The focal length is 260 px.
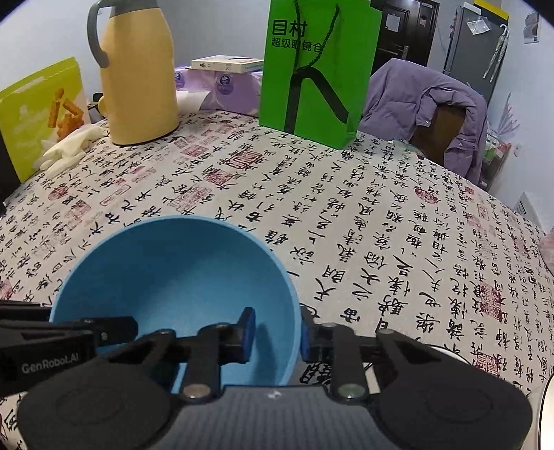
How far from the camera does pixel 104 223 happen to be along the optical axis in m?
0.268

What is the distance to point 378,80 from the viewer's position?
90.2 centimetres

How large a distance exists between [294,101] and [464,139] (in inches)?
30.49

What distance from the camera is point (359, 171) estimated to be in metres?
0.389

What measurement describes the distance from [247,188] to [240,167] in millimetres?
54

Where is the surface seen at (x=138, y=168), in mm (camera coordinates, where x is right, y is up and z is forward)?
(-209, 91, 357)

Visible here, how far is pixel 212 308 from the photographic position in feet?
0.567

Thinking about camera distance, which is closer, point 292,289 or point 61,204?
point 292,289

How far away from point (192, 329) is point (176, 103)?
440 millimetres

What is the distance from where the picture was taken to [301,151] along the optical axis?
41.2 centimetres

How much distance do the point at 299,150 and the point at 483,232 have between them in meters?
0.331

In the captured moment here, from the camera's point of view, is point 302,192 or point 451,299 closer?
point 451,299

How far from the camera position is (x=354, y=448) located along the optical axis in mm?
34

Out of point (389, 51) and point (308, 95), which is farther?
point (389, 51)

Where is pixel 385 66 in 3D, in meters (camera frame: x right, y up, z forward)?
(0.437, 0.665, 0.874)

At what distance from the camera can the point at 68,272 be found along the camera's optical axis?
21.3 centimetres

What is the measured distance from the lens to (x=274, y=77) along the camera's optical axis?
1.395 feet

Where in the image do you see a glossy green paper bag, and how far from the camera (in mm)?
(317,66), 377 mm
